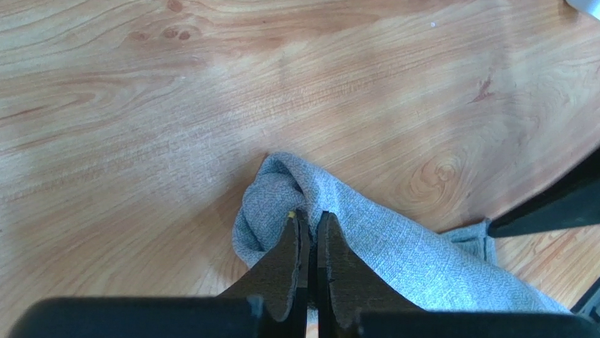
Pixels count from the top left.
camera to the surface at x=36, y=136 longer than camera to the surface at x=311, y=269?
Yes
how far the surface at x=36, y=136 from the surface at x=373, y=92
That's roughly 15 cm.
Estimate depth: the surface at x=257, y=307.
Looks like 4 cm.
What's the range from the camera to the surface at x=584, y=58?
Its depth is about 33 cm.
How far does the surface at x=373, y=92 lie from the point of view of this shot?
21 cm.
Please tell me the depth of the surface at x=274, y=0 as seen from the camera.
It's roughly 18 cm from the lens.
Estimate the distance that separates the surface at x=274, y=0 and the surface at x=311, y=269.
Approximately 13 cm.
